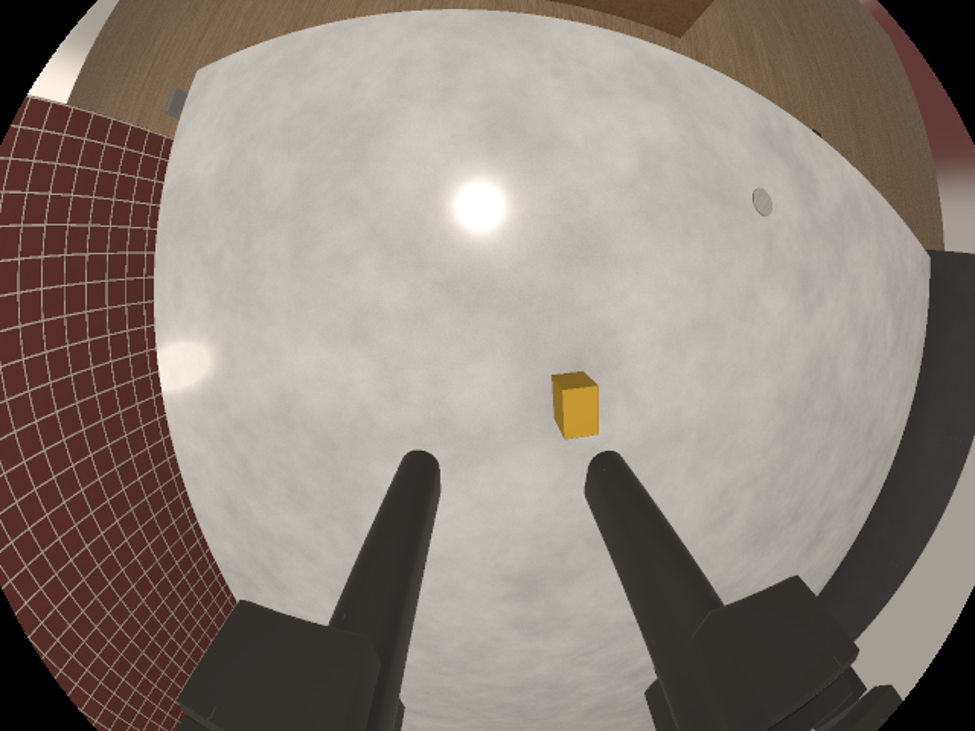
### How close are the fingertips to the coin, distance-wise, in centimeters?
24.2 centimetres

### Exercise: find the lateral displacement from the fingertips to the block. Answer in centimeters.
right by 3.4 centimetres

### how far in front of the tool tip is the block, along the approach
Answer in centimeters.
5.5 centimetres

### Quick one: is the spot at pixel (x=585, y=401) leftward of the tool tip? True or false?
false

### Looking down the gripper's axis, how far ahead of the tips is the spot at pixel (x=585, y=401), in centimeters?
5.5 centimetres

### The spot at pixel (x=442, y=316) is how far from the camera, in centimeters?
17.8 centimetres

### to point at the spot at pixel (x=209, y=270) how must the gripper move in left right and up down
Answer in centimeters.
left by 20.3 centimetres, then up by 8.7 centimetres

